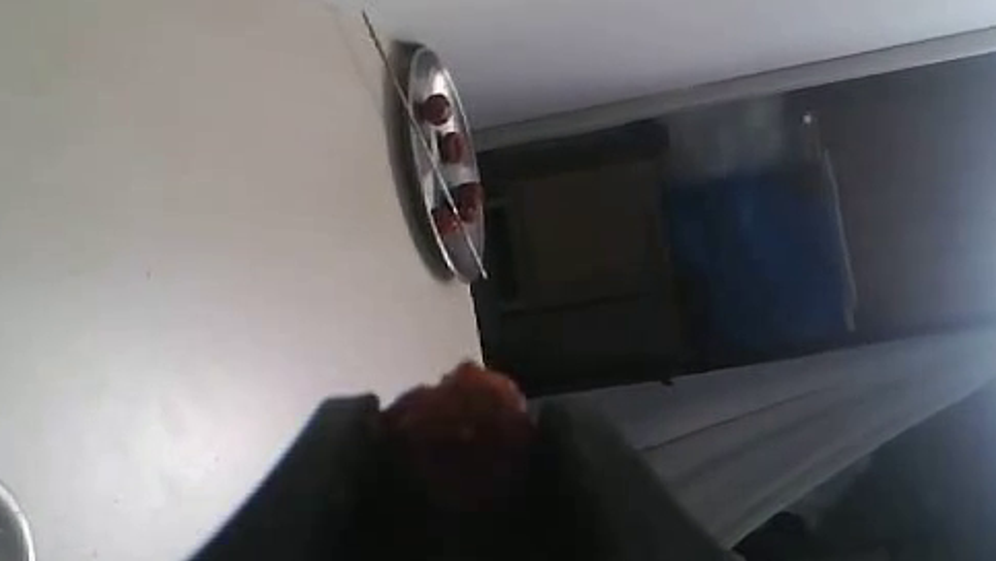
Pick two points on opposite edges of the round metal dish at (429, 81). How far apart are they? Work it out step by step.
True size ≈ 20.0 cm
Edge pixels: (421, 48), (467, 280)
Size in pixels = sqrt((467 - 421)^2 + (280 - 48)^2) = 237 px
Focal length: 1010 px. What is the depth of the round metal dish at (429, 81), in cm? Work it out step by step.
Distance = focal length * true size / size in pixels = 1010 * 20.0 / 237 = 85.2 cm
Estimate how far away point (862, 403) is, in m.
2.334
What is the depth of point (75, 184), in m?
0.371
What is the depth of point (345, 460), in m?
0.098
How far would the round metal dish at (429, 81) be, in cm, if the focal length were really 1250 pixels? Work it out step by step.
Distance = focal length * true size / size in pixels = 1250 * 20.0 / 237 = 105.5 cm
